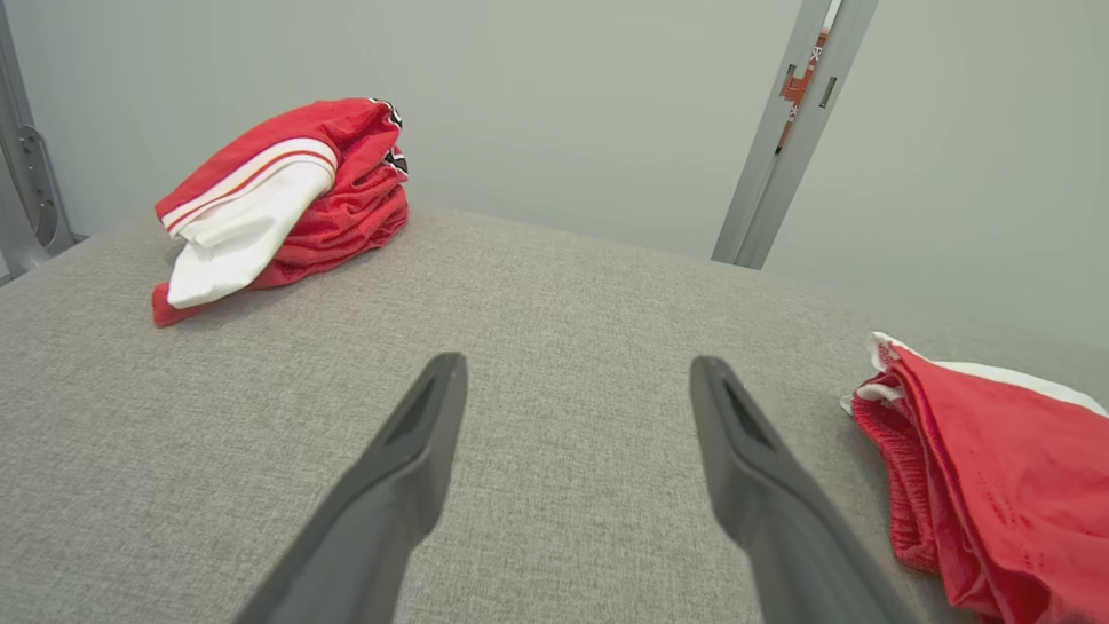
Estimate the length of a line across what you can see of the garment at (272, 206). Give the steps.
Actual span ≈ 9.3 cm
Endpoints: (247, 131), (298, 279)
Span in the image = √((298 − 247)² + (279 − 131)²) = 157 px
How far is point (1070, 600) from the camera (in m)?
0.17
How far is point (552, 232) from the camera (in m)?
0.46
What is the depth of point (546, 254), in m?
0.41
